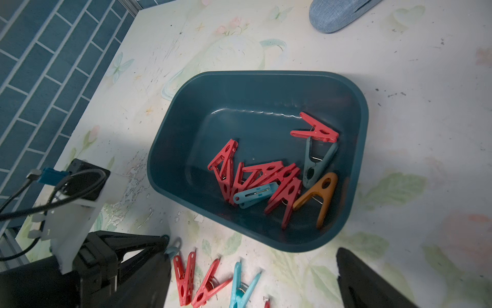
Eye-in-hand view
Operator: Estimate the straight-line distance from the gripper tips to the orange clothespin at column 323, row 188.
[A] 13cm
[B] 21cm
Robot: A
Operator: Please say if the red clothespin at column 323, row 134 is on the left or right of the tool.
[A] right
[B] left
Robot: A
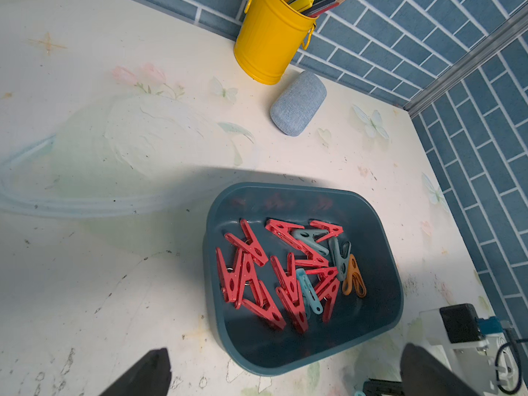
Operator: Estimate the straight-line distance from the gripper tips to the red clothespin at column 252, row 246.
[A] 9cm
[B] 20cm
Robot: B
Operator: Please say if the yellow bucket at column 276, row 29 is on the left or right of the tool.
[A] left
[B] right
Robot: A
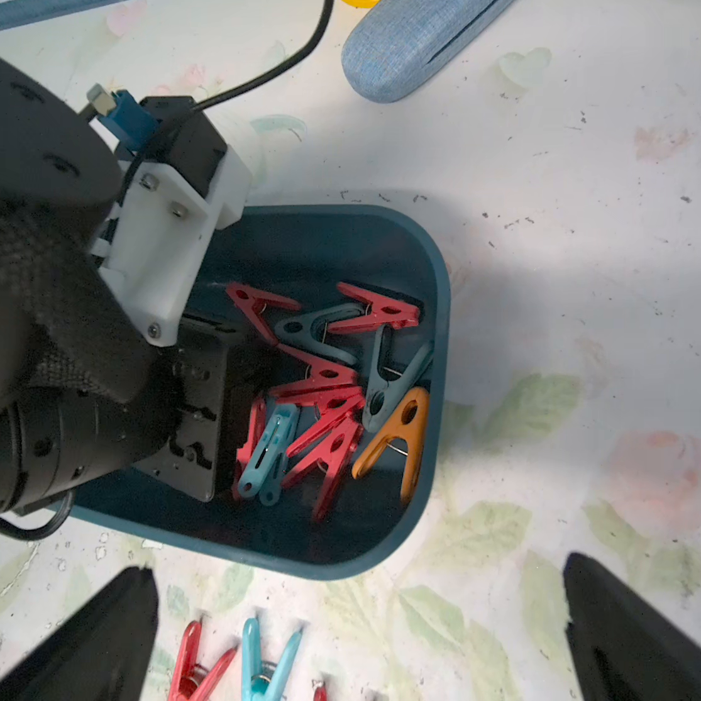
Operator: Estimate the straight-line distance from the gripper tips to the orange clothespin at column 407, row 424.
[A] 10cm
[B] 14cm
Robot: B
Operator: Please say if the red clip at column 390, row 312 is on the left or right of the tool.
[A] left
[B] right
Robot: B
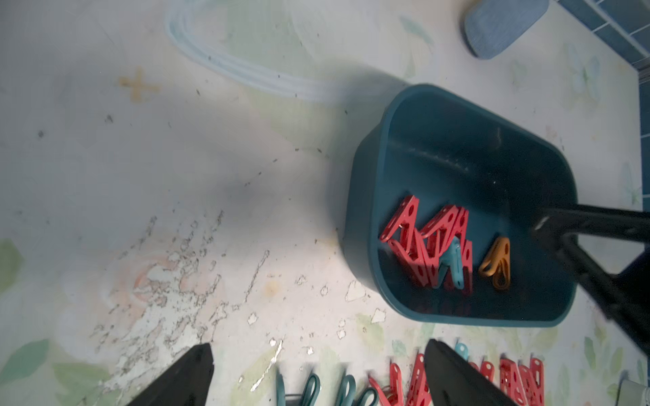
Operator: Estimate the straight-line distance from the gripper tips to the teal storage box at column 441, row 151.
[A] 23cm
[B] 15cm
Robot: A
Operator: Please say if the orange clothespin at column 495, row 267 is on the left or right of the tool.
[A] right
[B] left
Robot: A
